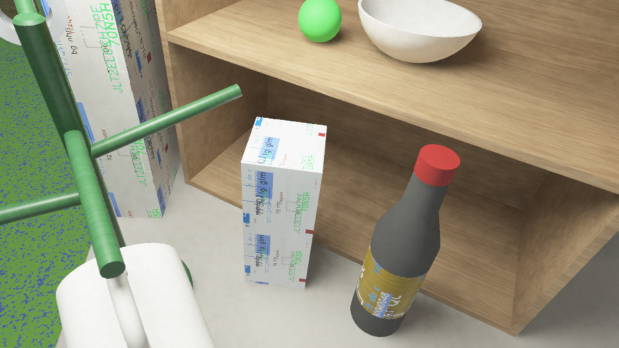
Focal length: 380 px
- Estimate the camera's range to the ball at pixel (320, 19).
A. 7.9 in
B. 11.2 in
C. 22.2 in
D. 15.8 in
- D
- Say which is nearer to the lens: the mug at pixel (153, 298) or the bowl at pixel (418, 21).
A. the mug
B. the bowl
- A
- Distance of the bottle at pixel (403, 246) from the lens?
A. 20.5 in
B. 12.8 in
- B
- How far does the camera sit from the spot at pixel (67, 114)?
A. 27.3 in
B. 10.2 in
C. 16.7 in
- B
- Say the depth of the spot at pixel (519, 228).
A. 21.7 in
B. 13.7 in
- A
